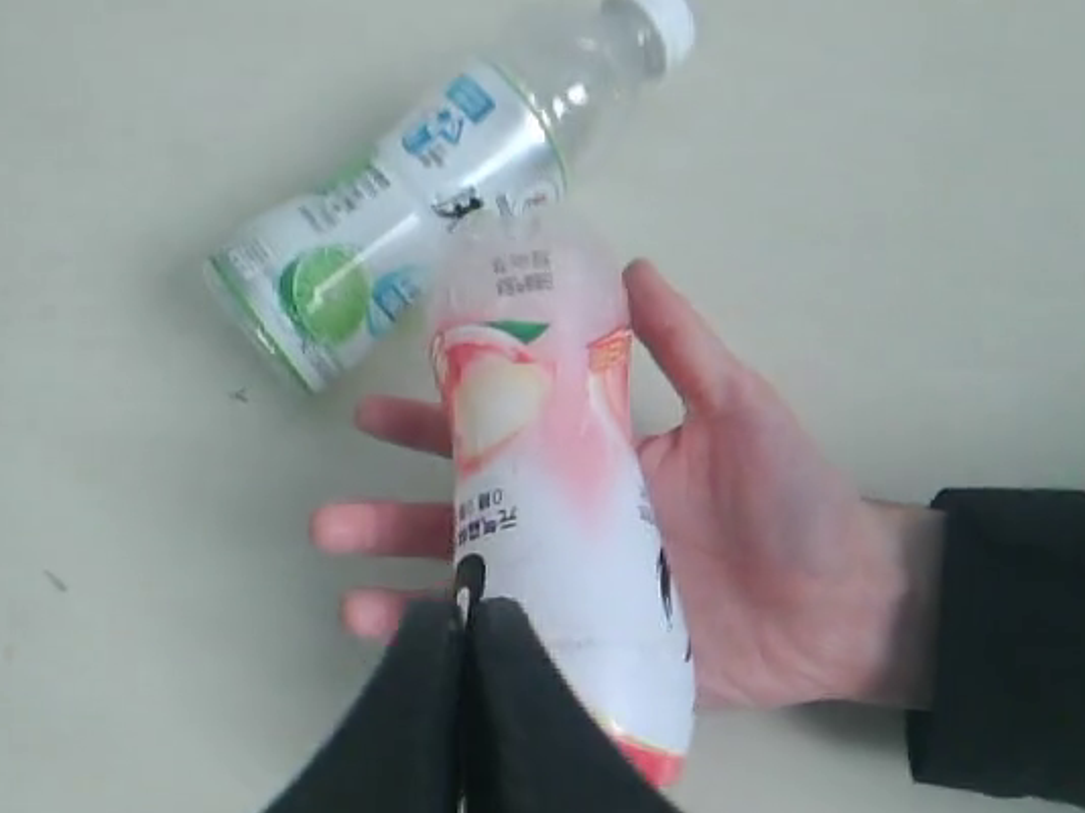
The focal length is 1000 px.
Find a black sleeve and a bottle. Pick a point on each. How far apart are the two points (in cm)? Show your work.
Black sleeve: pixel (1016, 724), depth ≈ 26.5 cm
Bottle: pixel (322, 273), depth ≈ 38.9 cm
Gap across the image ≈ 24.1 cm
Depth gap = 38.9 − 26.5 = 12.4 cm
Distance = √(gap across the image² + depth gap²) = √(24.1² + 12.4²) = 27.1 cm
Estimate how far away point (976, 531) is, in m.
0.28
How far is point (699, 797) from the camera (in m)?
0.34
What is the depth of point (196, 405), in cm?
43.7
